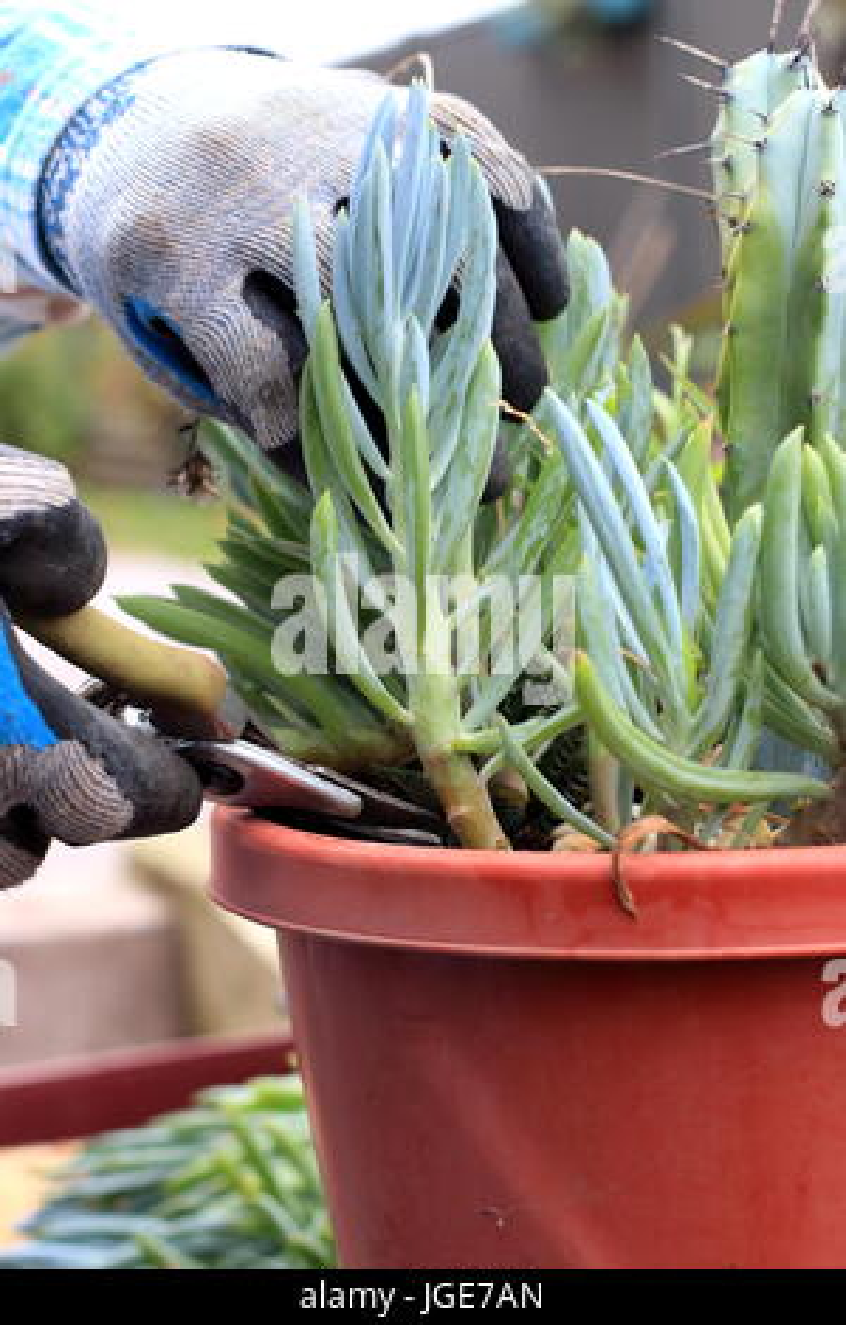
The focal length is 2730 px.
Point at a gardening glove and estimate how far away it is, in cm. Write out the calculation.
Pixel: (227, 221)
Endpoints: (46, 198), (559, 260)
Span in the image = √((559 − 46)² + (260 − 198)²) = 517 px
True span ≈ 16.8 cm
Depth = focal length × true span / span in the image = 2730 × 16.8 / 517 = 88.7 cm
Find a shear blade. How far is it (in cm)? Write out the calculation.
Pixel: (266, 779)
Endpoints: (179, 751), (359, 807)
Span in the image = √((359 − 179)² + (807 − 751)²) = 189 px
True span ≈ 5.7 cm
Depth = focal length × true span / span in the image = 2730 × 5.7 / 189 = 82.3 cm
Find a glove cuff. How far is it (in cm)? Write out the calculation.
Pixel: (97, 131)
Endpoints: (40, 257), (210, 46)
Span in the image = √((210 − 40)² + (257 − 46)²) = 271 px
True span ≈ 9.2 cm
Depth = focal length × true span / span in the image = 2730 × 9.2 / 271 = 92.7 cm
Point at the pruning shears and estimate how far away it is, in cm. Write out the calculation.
Pixel: (221, 731)
Endpoints: (18, 618), (441, 844)
Span in the image = √((441 − 18)² + (844 − 618)²) = 480 px
True span ≈ 14.4 cm
Depth = focal length × true span / span in the image = 2730 × 14.4 / 480 = 81.9 cm
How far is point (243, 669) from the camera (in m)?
0.874
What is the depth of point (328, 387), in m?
0.792
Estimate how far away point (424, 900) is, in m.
0.764
